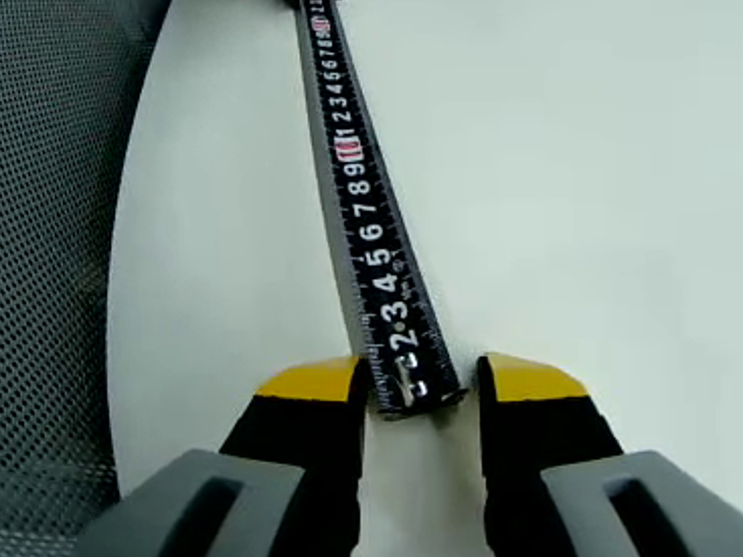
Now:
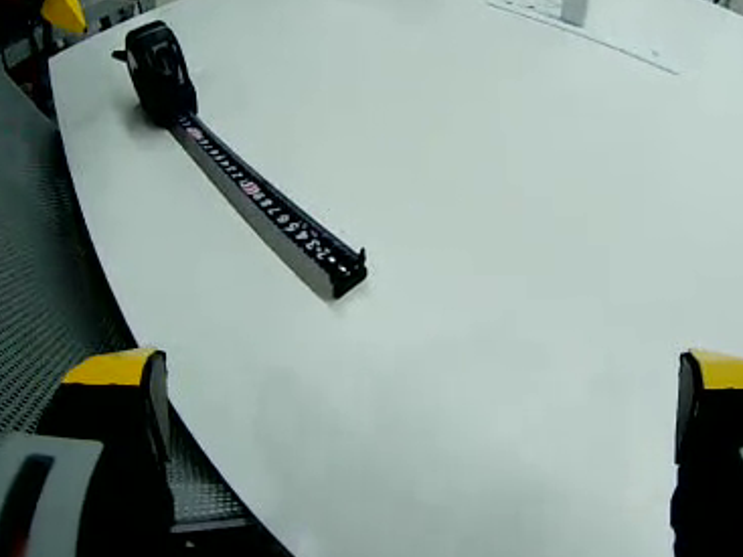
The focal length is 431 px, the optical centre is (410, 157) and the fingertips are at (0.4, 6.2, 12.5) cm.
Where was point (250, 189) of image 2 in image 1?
[350, 144]
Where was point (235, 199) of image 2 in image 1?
[317, 139]
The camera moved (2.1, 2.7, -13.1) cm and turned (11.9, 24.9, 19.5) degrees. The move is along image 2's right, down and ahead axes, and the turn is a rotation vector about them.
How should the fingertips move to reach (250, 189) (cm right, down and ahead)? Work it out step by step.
Same point in image 1: (350, 144)
Lens distortion: small
Corrected for the turn = (350, 144) rotated by (-11.9, -24.9, -19.5) degrees = (147, 302)
Shift in y = 302 − 189 = 113 px
Pixels from centre = 302 − 157 = 145 px
Depth = (focal length × move down − pixels from centre × move ahead) / shift = (431 × 2.7 − 145 × (-13.1)) / 113 = (1163.7 − (-1899.5)) / 113 = 3063.2 / 113 = 27.1 cm
Right of the camera ≈ -10.6 cm
Down from the camera ≈ 2.1 cm
Offset = (right, down, depth) − fingertips = (-10.6, 2.1, 27.1) − (0.4, 6.2, 12.5) = (-11.0, -4.1, 14.6) cm
Between the fingers? no
